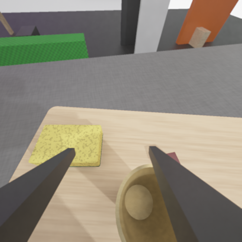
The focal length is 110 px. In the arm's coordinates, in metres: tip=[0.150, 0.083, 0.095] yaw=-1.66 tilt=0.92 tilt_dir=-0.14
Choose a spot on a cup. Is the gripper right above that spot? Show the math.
Cup: at (143, 208)
Where the gripper would land if it went straight down: (114, 169)
Offset right in the image ≈ 0.044 m
Offset up in the image ≈ -0.054 m
Image right, in the arm's axes = (cos(yaw), sin(yaw)) = (cos(-1.66), sin(-1.66)) = (-0.089, -0.996)
Image up, in the arm's axes = (-sin(yaw), cos(yaw)) = (0.996, -0.089)
Move = offset right · image right + offset up · image up = 0.044 · (-0.089, -0.996) + (-0.054) · (0.996, -0.089) = (-0.058, -0.039) m
New position = tip + move = (0.150, 0.083) + (-0.058, -0.039) = (0.092, 0.044) m
Length of the move = √((-0.058)² + (-0.039)²) = 0.070 m
Lined up (within 0.02 m)? 0.070 ≥ 0.02, so no
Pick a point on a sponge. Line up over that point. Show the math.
Sponge: at (69, 138)
Where the gripper would land if it went straight down: (114, 169)
Offset right in the image ≈ -0.076 m
Offset up in the image ≈ 0.044 m
Image right, in the arm's axes = (cos(yaw), sin(yaw)) = (cos(-1.66), sin(-1.66)) = (-0.089, -0.996)
Image up, in the arm's axes = (-sin(yaw), cos(yaw)) = (0.996, -0.089)
Move = offset right · image right + offset up · image up = -0.076 · (-0.089, -0.996) + 0.044 · (0.996, -0.089) = (0.051, 0.072) m
New position = tip + move = (0.150, 0.083) + (0.051, 0.072) = (0.201, 0.155) m
Length of the move = √(0.051² + 0.072²) = 0.088 m
Lined up before moving (within 0.02 m)? 0.088 ≥ 0.02, so no
